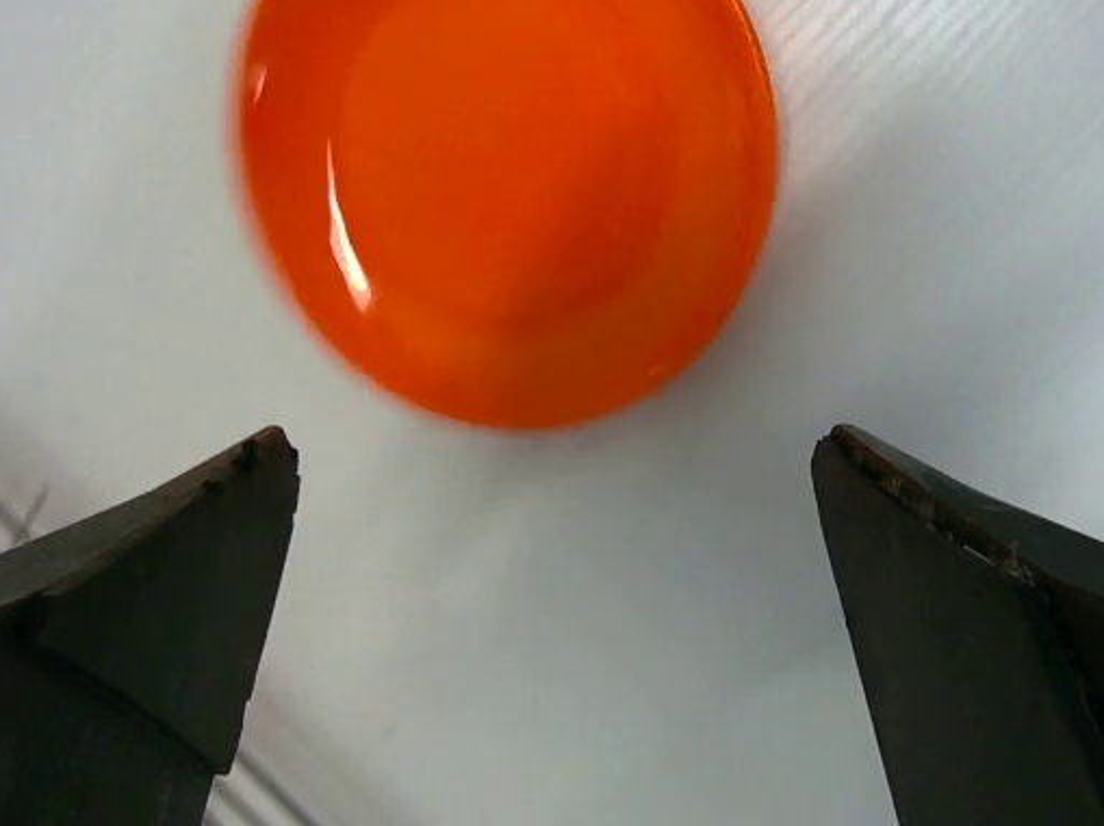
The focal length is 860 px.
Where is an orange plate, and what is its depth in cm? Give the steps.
Location: (506, 111)
Opposite edges: (261, 229), (752, 32)
Span in the image = √((752 − 261)² + (229 − 32)²) = 529 px
Real span ≈ 14.4 cm
Distance from the camera = focal length × real span ÷ span in the image = 860 × 14.4 ÷ 529 = 23.4 cm
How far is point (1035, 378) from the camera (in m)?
0.199
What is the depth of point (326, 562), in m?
0.278
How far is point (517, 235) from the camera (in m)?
0.221
